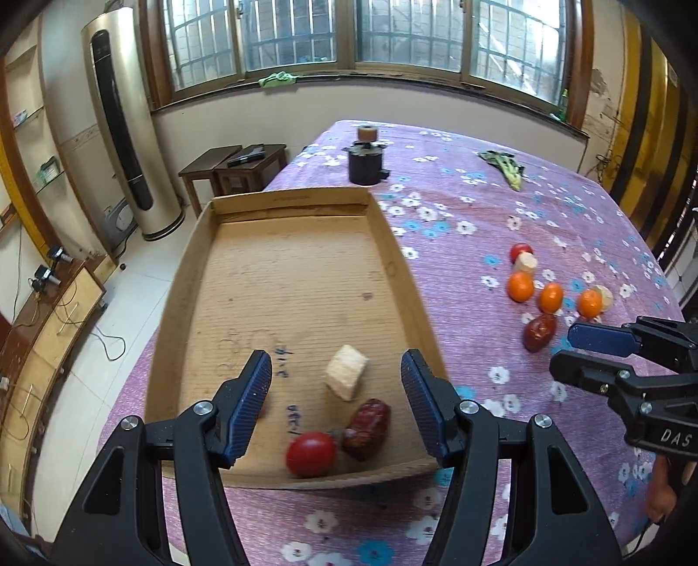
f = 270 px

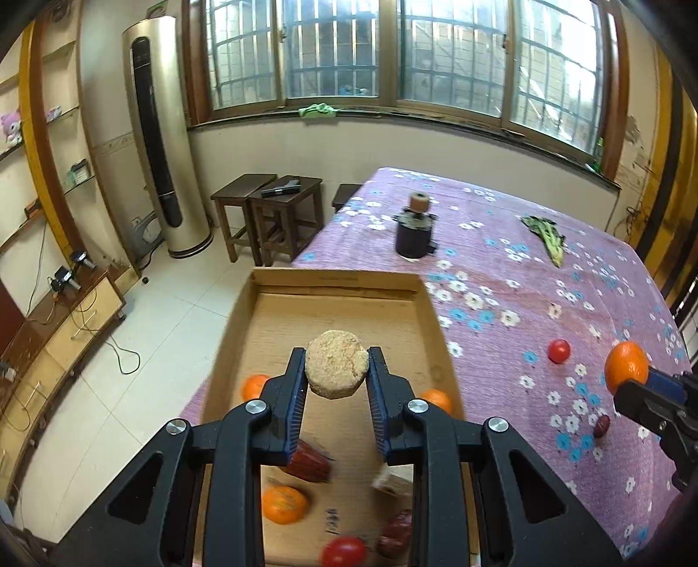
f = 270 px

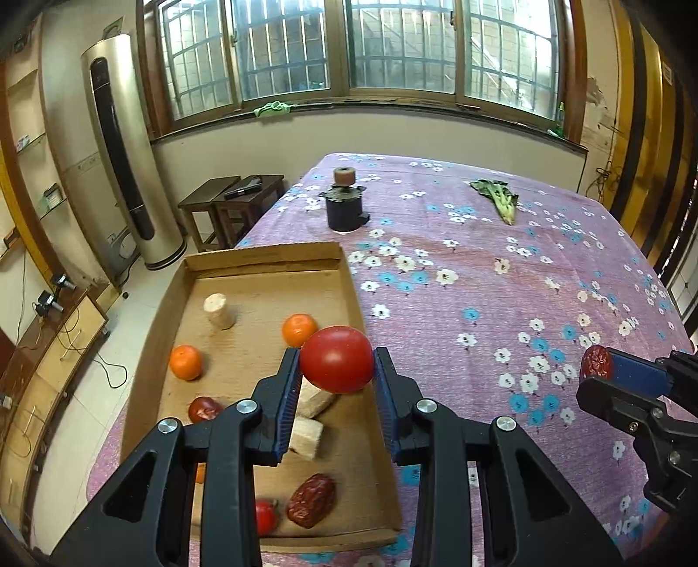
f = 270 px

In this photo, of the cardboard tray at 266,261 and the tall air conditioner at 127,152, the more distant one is the tall air conditioner.
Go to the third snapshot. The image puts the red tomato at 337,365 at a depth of 103 millimeters.
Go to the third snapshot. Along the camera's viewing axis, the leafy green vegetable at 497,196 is 467 millimeters out.
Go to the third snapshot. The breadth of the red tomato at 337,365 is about 31 millimeters.
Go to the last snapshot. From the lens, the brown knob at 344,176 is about 376 millimeters away.
